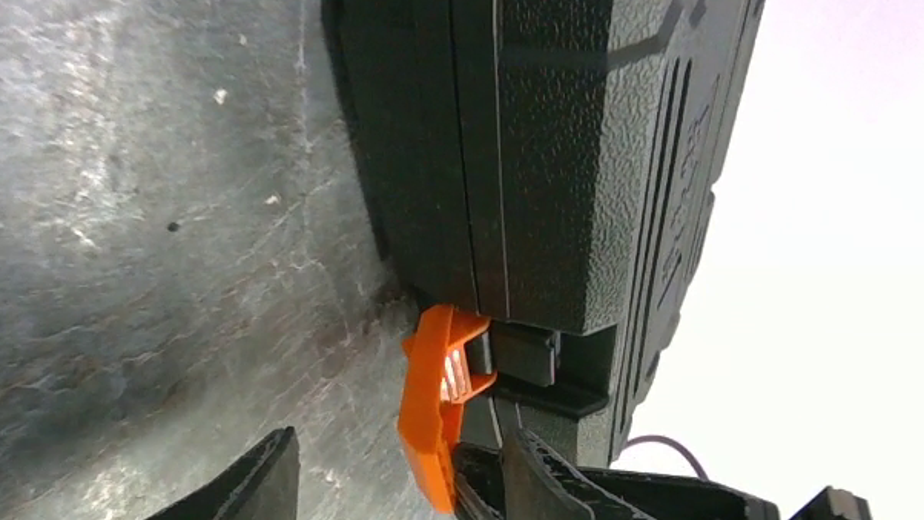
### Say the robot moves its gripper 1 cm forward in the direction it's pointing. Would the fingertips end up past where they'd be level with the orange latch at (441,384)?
no

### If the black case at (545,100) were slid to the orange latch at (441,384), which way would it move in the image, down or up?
down

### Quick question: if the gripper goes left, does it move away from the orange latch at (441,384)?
yes

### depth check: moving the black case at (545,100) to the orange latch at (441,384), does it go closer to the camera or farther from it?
farther

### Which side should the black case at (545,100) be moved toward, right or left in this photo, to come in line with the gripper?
left

